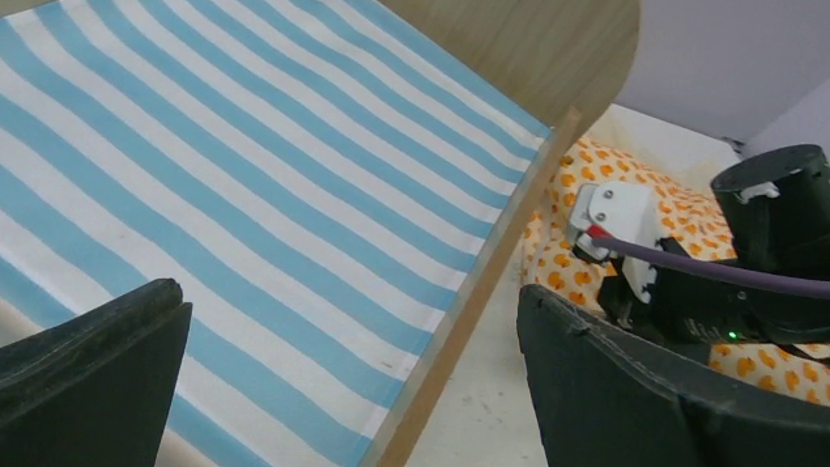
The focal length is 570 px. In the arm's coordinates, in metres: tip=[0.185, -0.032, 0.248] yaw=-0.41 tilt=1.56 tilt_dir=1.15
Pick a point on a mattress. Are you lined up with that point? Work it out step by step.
Mattress: pixel (203, 126)
Going straight down, the gripper lands at: (228, 450)
Error right in the picture ≈ -0.048 m
Error up in the picture ≈ 0.214 m
Picture right, in the arm's axes = (cos(yaw), sin(yaw)) = (cos(-0.41), sin(-0.41)) = (0.917, -0.399)
Picture up, in the arm's axes = (-sin(yaw), cos(yaw)) = (0.399, 0.917)
Move = error right × picture right + error up × picture up = -0.048 × (0.917, -0.399) + 0.214 × (0.399, 0.917) = (0.041, 0.215) m
Target = tip + move = (0.185, -0.032) + (0.041, 0.215) = (0.226, 0.183) m
Distance to move = √(0.041² + 0.215²) = 0.219 m
Lined up (within 0.02 m)? 0.219 ≥ 0.02, so no
